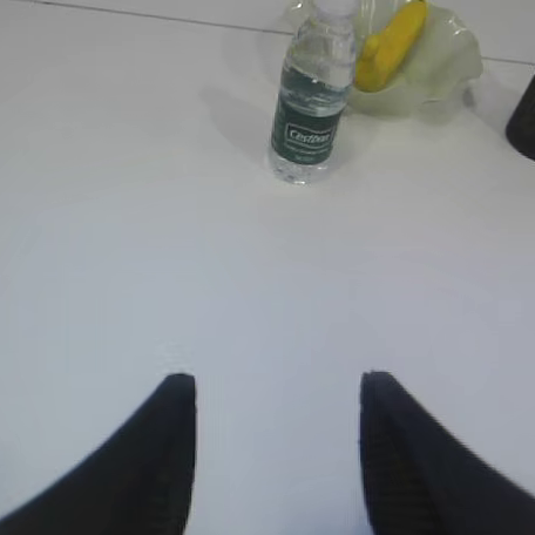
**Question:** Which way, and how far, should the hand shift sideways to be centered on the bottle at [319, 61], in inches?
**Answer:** right 1.4

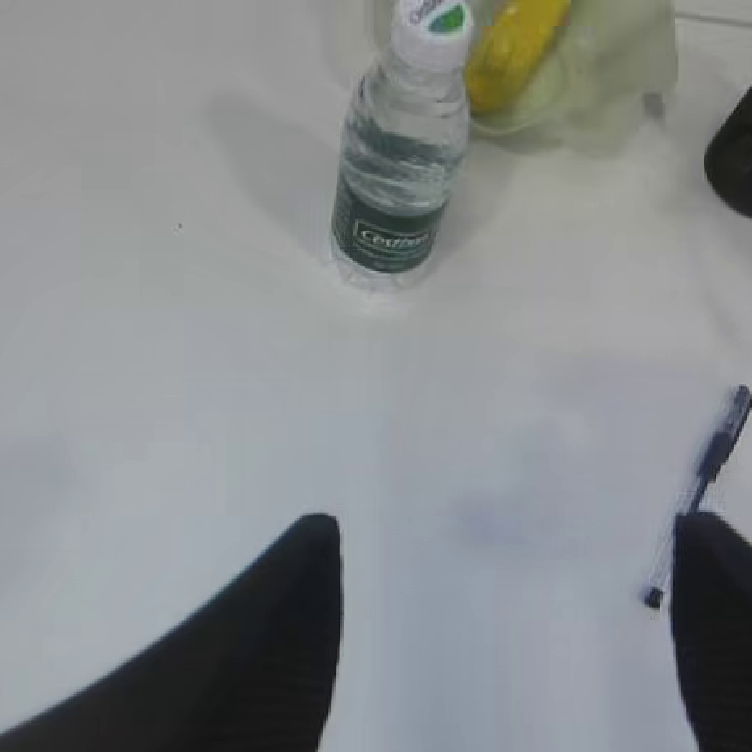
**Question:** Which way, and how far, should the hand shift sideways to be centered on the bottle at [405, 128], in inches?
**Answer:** left 1.7

